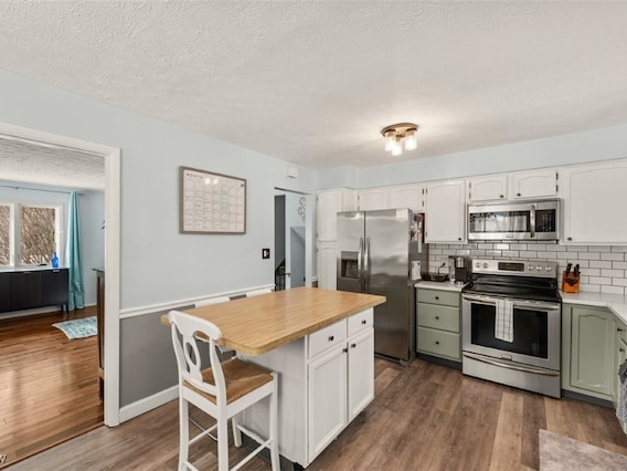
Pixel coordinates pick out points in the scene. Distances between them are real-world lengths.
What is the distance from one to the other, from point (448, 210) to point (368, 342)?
2.04 m

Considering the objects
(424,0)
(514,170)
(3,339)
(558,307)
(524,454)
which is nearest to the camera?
(424,0)

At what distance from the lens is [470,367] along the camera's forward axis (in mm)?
3166

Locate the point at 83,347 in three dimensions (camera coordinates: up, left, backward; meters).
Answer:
(-1.44, 2.96, -3.71)

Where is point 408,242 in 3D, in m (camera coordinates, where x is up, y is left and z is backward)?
(-0.08, -1.05, -3.41)

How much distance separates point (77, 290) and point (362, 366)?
19.2 ft

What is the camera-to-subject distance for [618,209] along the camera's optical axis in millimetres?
2787

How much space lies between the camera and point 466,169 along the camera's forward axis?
3.59 meters

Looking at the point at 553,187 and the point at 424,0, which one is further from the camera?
the point at 553,187

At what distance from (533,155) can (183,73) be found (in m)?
3.37

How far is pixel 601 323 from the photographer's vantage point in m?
2.64

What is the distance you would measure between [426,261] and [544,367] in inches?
62.7

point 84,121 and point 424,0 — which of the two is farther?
point 84,121

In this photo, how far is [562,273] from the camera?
322 centimetres

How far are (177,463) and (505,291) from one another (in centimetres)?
320

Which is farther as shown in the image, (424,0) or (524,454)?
(524,454)

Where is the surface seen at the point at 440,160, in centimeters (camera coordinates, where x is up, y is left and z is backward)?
(91, -154, -375)

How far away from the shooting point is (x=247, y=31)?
1.45 m

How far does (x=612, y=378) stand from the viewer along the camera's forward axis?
8.52 feet

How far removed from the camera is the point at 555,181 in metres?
3.06

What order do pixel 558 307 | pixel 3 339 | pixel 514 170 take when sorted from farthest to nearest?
pixel 3 339 > pixel 514 170 > pixel 558 307

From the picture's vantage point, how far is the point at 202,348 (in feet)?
9.15

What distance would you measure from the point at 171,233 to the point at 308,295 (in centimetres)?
131
